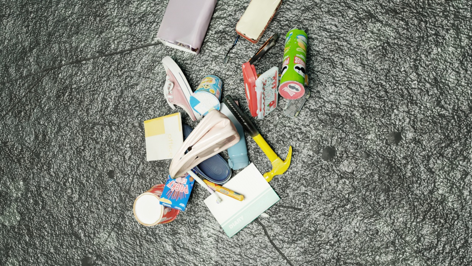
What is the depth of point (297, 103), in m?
1.05
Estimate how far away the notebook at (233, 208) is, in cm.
109.8
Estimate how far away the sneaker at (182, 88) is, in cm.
112.9
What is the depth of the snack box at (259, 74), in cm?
105.3
